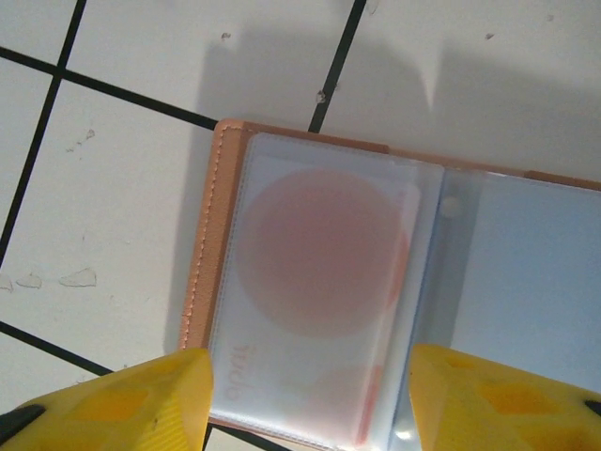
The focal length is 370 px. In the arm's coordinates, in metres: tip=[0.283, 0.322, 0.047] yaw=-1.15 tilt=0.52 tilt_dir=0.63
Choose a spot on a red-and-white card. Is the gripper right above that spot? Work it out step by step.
Red-and-white card: at (320, 253)
Where the gripper would land: (318, 339)
Offset right in the picture: about 0.001 m
Offset up in the picture: about 0.028 m
Picture right, in the arm's axes = (cos(yaw), sin(yaw)) = (cos(-1.15), sin(-1.15)) = (0.408, -0.913)
Picture up, in the arm's axes = (-sin(yaw), cos(yaw)) = (0.913, 0.408)
Move = offset right * picture right + offset up * picture up = 0.001 * (0.408, -0.913) + 0.028 * (0.913, 0.408) = (0.026, 0.011) m
New position = tip + move = (0.283, 0.322) + (0.026, 0.011) = (0.309, 0.333) m
Distance to move = sqrt(0.026^2 + 0.011^2) = 0.028 m
Lined up (within 0.02 m)? 0.028 >= 0.02, so no
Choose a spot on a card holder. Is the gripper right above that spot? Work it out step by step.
Card holder: at (201, 253)
Where the gripper would land: (318, 339)
Offset right in the picture: about -0.040 m
Offset up in the picture: about 0.029 m
Picture right, in the arm's axes = (cos(yaw), sin(yaw)) = (cos(-1.15), sin(-1.15)) = (0.408, -0.913)
Picture up, in the arm's axes = (-sin(yaw), cos(yaw)) = (0.913, 0.408)
Move = offset right * picture right + offset up * picture up = -0.040 * (0.408, -0.913) + 0.029 * (0.913, 0.408) = (0.010, 0.048) m
New position = tip + move = (0.283, 0.322) + (0.010, 0.048) = (0.293, 0.370) m
Distance to move = sqrt(0.010^2 + 0.048^2) = 0.049 m
Lined up (within 0.02 m)? 0.049 >= 0.02, so no
